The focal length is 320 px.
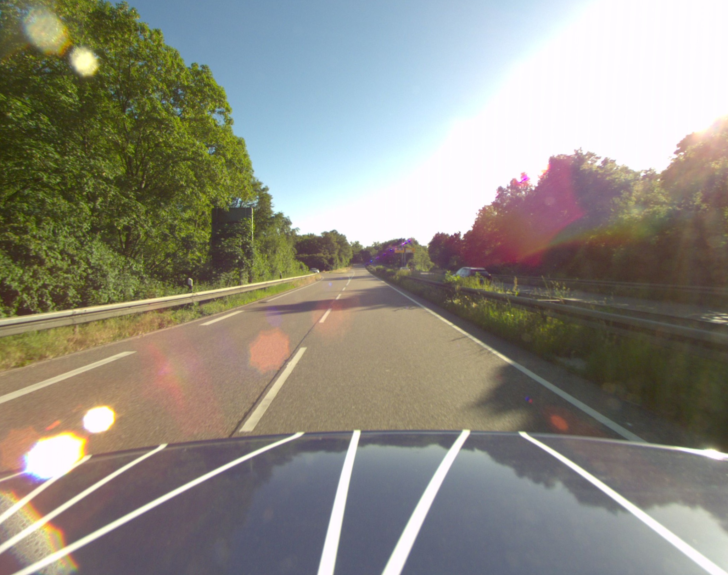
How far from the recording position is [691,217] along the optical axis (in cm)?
1674

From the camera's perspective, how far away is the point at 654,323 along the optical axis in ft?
16.6

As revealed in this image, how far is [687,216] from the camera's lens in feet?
55.2

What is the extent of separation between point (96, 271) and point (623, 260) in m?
26.7

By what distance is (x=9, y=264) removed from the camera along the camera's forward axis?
772 centimetres

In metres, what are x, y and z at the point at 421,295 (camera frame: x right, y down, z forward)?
(2.84, 0.36, 16.04)

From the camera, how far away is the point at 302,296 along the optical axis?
60.2ft

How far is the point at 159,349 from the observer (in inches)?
275

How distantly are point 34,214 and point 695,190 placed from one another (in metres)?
26.9

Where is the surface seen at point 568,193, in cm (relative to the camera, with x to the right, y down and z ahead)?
(1880, -871, 2960)

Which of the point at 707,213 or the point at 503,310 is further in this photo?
the point at 707,213

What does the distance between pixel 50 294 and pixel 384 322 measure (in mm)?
8898

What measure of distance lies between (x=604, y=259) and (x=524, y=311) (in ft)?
77.6

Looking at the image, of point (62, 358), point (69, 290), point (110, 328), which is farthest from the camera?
point (69, 290)

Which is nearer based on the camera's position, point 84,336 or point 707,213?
point 84,336

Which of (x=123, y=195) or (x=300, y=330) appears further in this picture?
(x=123, y=195)

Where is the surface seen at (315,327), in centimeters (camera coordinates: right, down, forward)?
(-135, 109, 901)

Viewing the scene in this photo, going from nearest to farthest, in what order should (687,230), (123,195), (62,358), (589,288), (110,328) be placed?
(62,358), (110,328), (123,195), (687,230), (589,288)

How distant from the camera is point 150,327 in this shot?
8.24m

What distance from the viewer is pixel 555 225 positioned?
103ft

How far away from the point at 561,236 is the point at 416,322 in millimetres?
28451

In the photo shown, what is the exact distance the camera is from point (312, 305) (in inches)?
549

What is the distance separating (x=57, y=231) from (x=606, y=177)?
34.8 meters
